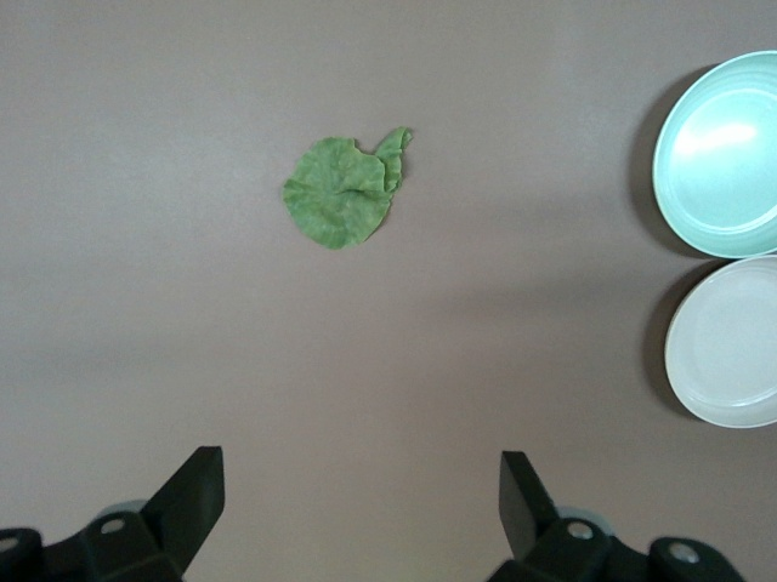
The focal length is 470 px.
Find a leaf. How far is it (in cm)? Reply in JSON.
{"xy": [338, 193], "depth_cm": 48.7}
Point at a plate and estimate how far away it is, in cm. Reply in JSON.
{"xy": [721, 338], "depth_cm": 52.2}
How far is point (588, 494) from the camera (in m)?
0.573
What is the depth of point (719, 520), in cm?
58.3
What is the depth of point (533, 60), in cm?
46.6
